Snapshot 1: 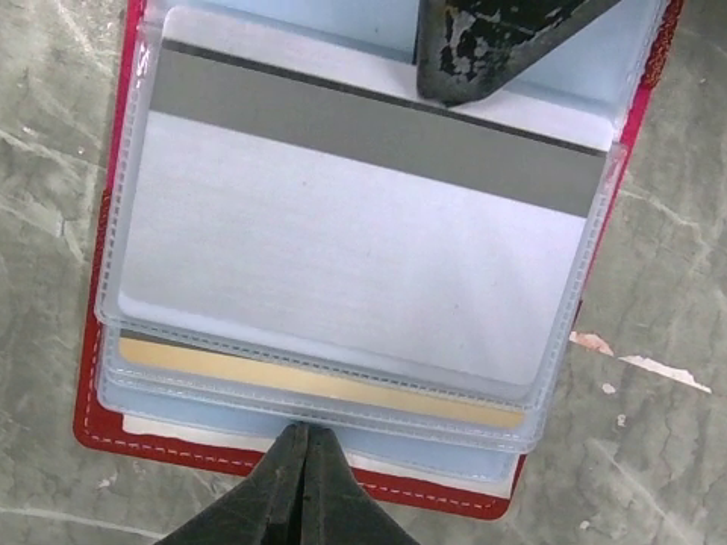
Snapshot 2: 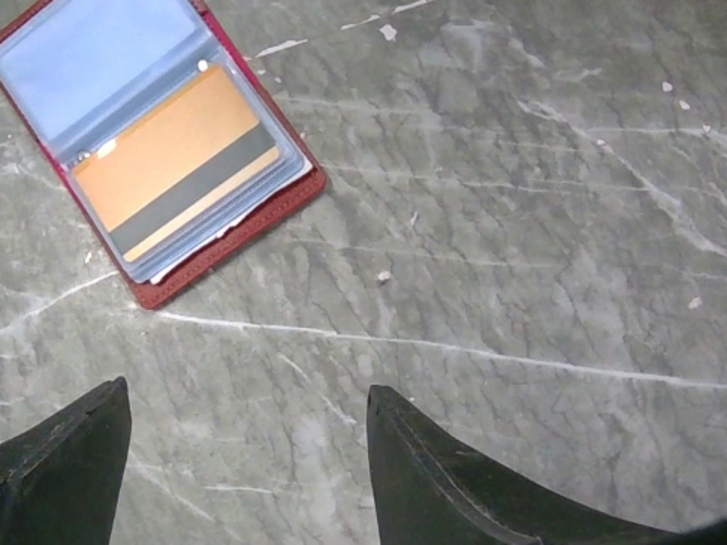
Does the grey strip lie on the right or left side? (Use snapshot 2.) left
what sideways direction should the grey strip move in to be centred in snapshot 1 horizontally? right
